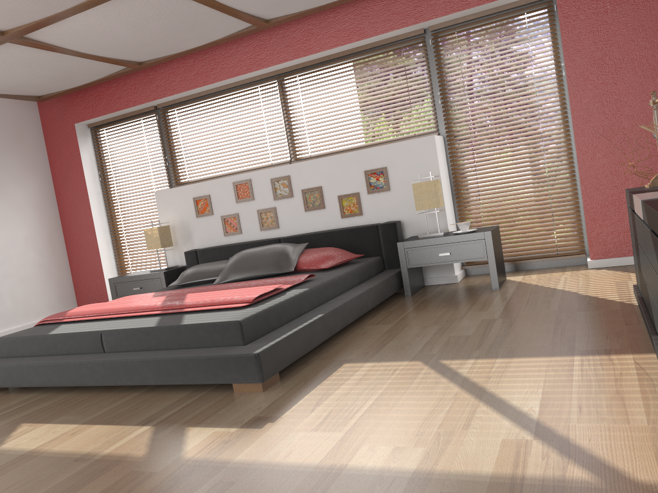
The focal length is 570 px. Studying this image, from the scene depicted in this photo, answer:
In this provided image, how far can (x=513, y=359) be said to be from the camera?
8.12ft

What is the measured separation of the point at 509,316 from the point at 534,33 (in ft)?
8.09

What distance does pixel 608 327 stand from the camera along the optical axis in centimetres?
271

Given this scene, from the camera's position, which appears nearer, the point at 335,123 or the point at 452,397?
the point at 452,397

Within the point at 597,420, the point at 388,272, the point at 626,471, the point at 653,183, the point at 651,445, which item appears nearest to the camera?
the point at 626,471

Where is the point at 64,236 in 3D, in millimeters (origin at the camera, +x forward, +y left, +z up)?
(6498, 3015, 114)

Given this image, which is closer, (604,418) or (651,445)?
(651,445)

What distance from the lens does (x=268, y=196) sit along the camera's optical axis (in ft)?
17.1

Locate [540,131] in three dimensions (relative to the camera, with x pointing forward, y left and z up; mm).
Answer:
(4464, -1653, 898)

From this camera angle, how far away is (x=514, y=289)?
13.0ft

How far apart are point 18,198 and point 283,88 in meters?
3.11

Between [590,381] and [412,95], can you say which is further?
[412,95]

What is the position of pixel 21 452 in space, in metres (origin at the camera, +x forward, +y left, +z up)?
(2.32, 1.25, -0.84)

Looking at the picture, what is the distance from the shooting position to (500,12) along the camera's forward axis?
4.49m

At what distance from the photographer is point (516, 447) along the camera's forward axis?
1674mm

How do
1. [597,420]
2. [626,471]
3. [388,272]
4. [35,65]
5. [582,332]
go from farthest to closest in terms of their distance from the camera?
[35,65]
[388,272]
[582,332]
[597,420]
[626,471]

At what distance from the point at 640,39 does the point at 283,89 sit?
2.92 meters

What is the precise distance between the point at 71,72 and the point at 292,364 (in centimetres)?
373

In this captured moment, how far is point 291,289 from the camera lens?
3544 millimetres

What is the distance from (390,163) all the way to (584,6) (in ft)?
5.87

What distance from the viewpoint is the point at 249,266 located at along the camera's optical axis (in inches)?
174

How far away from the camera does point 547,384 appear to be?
2.12 m

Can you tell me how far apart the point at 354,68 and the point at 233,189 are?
156 centimetres
